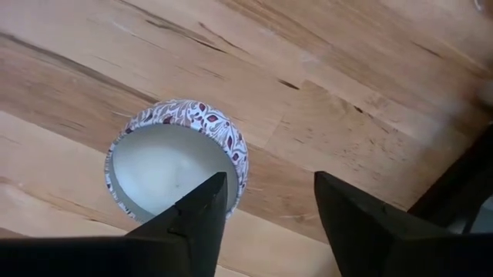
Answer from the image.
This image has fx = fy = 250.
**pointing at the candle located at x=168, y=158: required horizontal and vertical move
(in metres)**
Left 0.047 metres, then up 0.009 metres

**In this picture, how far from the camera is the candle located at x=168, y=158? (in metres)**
0.110 metres

